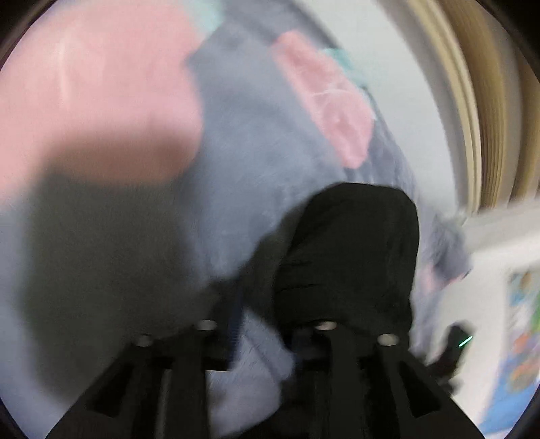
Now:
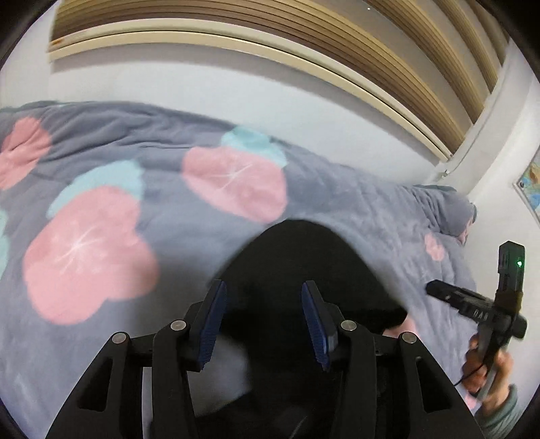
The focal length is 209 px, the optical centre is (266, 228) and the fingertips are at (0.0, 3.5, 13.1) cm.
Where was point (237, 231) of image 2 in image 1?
[326, 156]
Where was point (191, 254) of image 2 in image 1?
[269, 150]
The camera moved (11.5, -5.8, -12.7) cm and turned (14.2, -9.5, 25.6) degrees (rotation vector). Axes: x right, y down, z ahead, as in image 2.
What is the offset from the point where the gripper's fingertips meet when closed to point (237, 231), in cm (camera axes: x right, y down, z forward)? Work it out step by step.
In image 1: (326, 156)
Lens distortion: small
Corrected for the turn = (326, 156) rotated by (-14.2, 9.5, -25.6) degrees = (333, 181)
Disparity in x = 333 - 237 = 96 px
Pixels from centre = 333 - 266 = 67 px
Depth = (focal length * move right - pixels from centre * move ahead) / disparity = (209 * 11.5 - 67 * (-12.7)) / 96 = (2403.5 - (-850.9)) / 96 = 3254.4 / 96 = 33.9 cm
Right of the camera = (x - centre x) * depth / focal length = (237 - 266) * 33.9 / 209 = -4.7 cm
Down from the camera = (y - centre y) * depth / focal length = (231 - 228) * 33.9 / 209 = 0.5 cm
From the fingertips = (right, down, depth) - fingertips = (-4.7, 0.5, 33.9) - (0.0, 3.5, 13.1) = (-4.7, -3.0, 20.8) cm
Between the fingers? no
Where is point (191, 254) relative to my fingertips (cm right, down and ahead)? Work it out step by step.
In image 1: (269, 150)
Lens distortion: small
Corrected for the turn = (269, 150) rotated by (-14.2, 9.5, -25.6) degrees = (281, 202)
Disparity in x = 281 - 191 = 90 px
Pixels from centre = 281 - 266 = 15 px
Depth = (focal length * move right - pixels from centre * move ahead) / disparity = (209 * 11.5 - 15 * (-12.7)) / 90 = (2403.5 - (-190.5)) / 90 = 2594 / 90 = 28.8 cm
Right of the camera ~ -10.9 cm
Down from the camera ~ 3.8 cm
From the fingertips = (right, down, depth) - fingertips = (-10.9, 3.8, 28.8) - (0.0, 3.5, 13.1) = (-10.9, 0.3, 15.7) cm
Between the fingers? no
